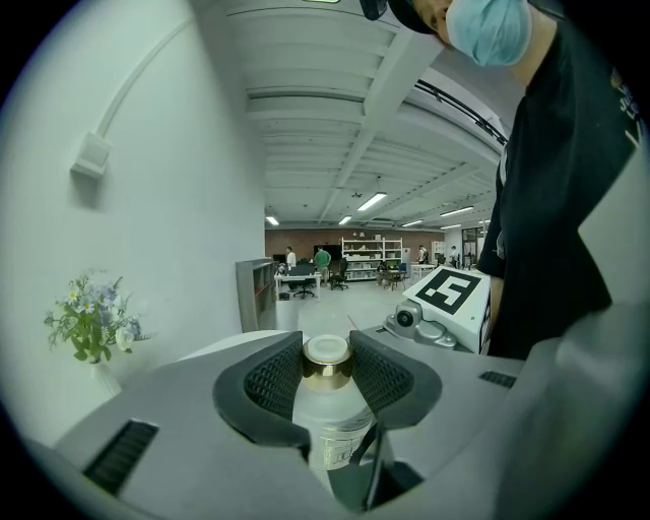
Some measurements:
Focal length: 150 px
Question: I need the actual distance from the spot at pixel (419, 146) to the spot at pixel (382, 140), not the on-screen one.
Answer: Roughly 63.3 cm

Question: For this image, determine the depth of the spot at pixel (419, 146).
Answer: Roughly 182.8 cm

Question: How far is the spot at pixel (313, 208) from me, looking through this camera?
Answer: Roughly 445.7 cm

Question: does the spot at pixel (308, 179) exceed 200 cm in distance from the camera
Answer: Yes

